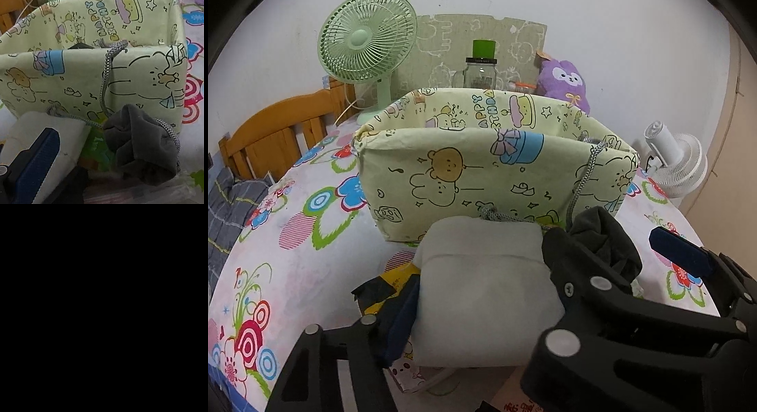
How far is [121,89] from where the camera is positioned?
0.445ft

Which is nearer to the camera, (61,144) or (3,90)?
(61,144)

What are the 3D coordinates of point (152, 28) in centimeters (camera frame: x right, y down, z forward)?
(6.6, -9.8, 23.8)

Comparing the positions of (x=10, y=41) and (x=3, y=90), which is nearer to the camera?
(x=3, y=90)

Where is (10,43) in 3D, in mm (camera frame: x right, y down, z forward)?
(-112, -65, 203)

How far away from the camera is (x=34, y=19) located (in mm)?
238

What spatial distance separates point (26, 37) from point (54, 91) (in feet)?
0.377

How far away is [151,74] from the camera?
0.389 ft

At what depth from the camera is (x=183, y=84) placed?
122mm

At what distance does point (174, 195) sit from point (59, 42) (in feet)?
0.869

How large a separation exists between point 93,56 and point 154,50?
0.039 m

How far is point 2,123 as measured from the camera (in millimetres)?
239

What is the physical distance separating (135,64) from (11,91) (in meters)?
0.129

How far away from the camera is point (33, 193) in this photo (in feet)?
0.271

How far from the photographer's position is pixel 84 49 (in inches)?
4.86

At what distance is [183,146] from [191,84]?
8.8 centimetres

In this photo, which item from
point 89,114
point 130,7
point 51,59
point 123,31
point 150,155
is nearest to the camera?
point 150,155

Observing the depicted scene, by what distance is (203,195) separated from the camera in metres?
0.126

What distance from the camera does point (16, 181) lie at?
0.238 feet

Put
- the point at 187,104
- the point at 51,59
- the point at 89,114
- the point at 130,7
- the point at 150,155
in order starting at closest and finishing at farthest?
the point at 150,155 → the point at 51,59 → the point at 89,114 → the point at 187,104 → the point at 130,7

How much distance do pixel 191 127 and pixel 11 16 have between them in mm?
799

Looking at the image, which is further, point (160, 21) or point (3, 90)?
point (160, 21)

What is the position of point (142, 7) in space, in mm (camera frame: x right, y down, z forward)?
(50, -122, 222)
